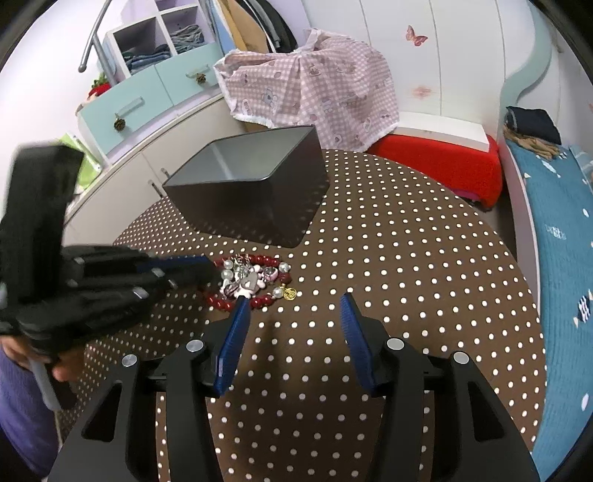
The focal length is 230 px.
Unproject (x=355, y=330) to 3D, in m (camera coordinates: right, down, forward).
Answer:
(0.027, 0.035, 0.089)

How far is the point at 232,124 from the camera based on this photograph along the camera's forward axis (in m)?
0.962

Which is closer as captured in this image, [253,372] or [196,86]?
[253,372]

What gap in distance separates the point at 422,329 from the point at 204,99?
47.65 inches

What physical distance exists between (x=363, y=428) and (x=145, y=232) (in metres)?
0.364

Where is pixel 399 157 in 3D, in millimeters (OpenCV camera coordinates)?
(574, -478, 1064)

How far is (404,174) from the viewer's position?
0.708ft

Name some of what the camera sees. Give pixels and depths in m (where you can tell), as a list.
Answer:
- round table [408, 260]: 0.153 m
- box [252, 200]: 0.165 m
- blue sheet [556, 241]
- pink checked cloth [315, 96]: 0.670 m
- bracelet [252, 282]

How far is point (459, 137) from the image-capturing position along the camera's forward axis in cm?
80.0

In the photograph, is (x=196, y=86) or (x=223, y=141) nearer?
(x=223, y=141)

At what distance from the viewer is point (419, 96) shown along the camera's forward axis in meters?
0.995

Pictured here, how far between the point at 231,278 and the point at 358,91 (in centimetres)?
99.9

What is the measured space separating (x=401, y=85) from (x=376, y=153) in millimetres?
506

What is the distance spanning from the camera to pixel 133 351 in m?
0.164

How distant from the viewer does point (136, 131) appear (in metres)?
0.707

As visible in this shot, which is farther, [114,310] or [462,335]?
[462,335]

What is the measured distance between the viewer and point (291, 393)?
0.117 m

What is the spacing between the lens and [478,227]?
14.7cm
